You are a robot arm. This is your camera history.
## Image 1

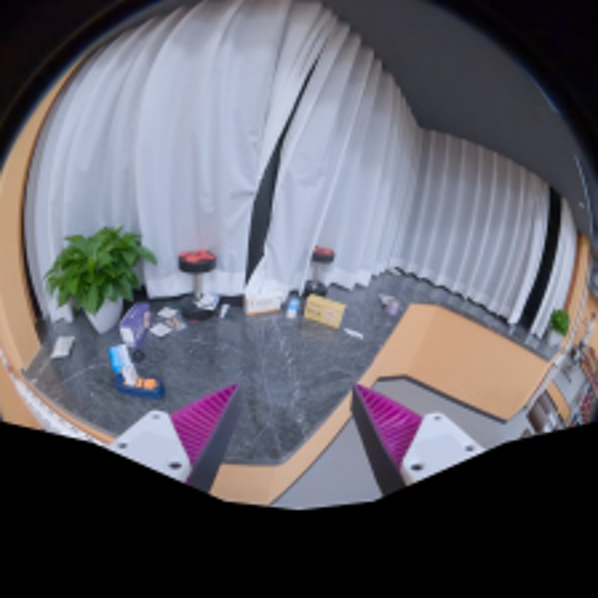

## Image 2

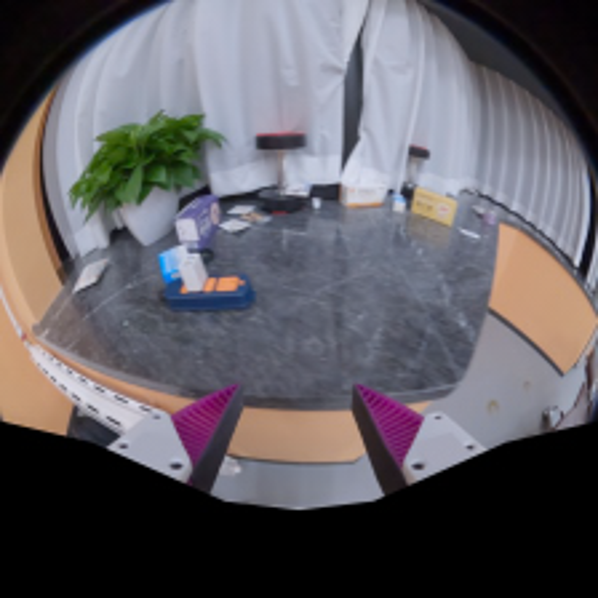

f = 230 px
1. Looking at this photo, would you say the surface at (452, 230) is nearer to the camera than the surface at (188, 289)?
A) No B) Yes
A) No
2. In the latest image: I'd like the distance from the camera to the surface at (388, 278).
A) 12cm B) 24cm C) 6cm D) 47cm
D) 47cm
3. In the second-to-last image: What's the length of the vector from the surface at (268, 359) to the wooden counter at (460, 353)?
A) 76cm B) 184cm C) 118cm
B) 184cm
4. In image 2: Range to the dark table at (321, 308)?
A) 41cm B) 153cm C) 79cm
A) 41cm
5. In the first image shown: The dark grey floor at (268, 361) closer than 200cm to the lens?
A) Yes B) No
A) Yes
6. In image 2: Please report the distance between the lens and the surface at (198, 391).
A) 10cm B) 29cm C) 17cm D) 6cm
B) 29cm
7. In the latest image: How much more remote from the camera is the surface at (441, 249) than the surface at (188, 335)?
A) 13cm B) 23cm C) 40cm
B) 23cm
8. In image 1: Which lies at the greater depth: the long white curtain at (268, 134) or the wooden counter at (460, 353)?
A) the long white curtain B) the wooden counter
B) the wooden counter
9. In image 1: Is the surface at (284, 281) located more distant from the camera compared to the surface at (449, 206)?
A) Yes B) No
B) No
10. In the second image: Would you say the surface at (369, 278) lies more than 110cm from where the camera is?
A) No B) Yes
A) No
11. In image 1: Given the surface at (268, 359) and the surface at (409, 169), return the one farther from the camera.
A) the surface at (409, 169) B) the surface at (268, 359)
A) the surface at (409, 169)
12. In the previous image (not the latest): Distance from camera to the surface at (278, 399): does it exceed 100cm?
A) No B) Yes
A) No
